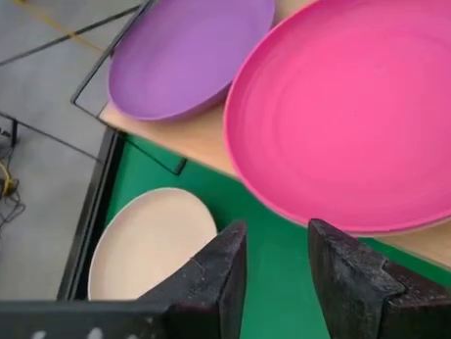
> What up/down adjustment of the end effector, in its own frame, centers it on the purple plate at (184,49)?
Up: 7.1cm.
> what is distance of the purple plate to the camera
35.1cm.
> From the jaws, how far left or right is the purple plate?
Left: 8.6cm.
